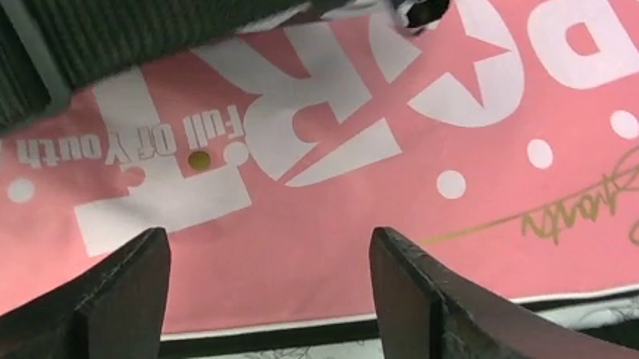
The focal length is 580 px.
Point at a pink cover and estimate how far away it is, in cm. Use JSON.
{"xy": [538, 137], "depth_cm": 33.2}
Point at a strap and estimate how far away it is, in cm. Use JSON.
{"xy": [6, 24], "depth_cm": 10.3}
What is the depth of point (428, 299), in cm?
9.5
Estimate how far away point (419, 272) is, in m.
0.11
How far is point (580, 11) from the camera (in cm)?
37.3
